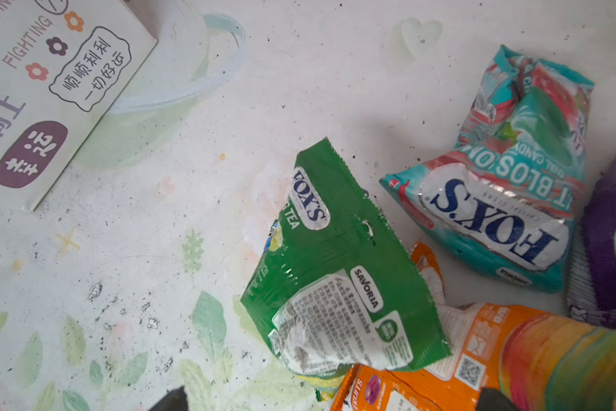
### Suppose a detector swapped the horizontal pixel positions of the green packet at pixel <336, 298> and the teal packet at pixel <490, 197>, with x growing rightward. Would the x-value it gives the teal packet at pixel <490, 197> be too large or too small?
a) too large
b) too small
b

### To drop the teal packet at pixel <490, 197> out of the shot soonest, which way should the camera pan, left or right?
a) right
b) left
b

